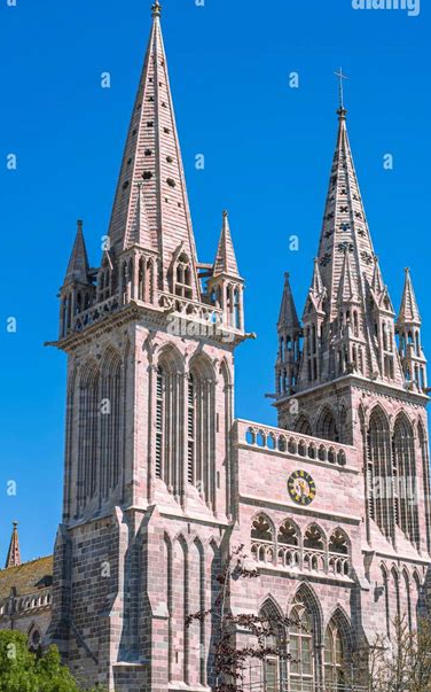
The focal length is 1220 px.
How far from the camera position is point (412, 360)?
6776 centimetres

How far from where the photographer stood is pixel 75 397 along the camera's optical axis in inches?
2209

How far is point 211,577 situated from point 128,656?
5.48 m

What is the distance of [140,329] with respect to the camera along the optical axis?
5300 centimetres

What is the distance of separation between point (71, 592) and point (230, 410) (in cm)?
1096

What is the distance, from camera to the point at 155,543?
1949 inches

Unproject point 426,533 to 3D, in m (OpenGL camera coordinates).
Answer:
(11.24, -9.93, -64.82)

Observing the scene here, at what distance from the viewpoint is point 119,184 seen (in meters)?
59.3

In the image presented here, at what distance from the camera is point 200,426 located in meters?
54.6

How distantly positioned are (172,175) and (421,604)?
25247mm

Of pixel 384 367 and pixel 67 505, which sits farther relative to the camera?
pixel 384 367

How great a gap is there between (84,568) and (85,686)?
5138 millimetres

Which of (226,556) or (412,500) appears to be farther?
(412,500)

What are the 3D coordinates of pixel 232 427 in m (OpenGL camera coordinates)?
(0.76, -3.72, -55.71)

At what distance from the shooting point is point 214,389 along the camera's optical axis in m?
55.6

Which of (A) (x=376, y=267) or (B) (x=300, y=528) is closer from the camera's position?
(B) (x=300, y=528)

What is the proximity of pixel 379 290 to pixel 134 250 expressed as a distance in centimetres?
1875

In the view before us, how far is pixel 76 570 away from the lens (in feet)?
171

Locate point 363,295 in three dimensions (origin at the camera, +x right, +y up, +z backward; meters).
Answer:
(8.28, 2.81, -68.07)

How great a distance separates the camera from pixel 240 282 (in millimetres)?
58135

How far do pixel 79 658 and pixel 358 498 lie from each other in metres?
17.5
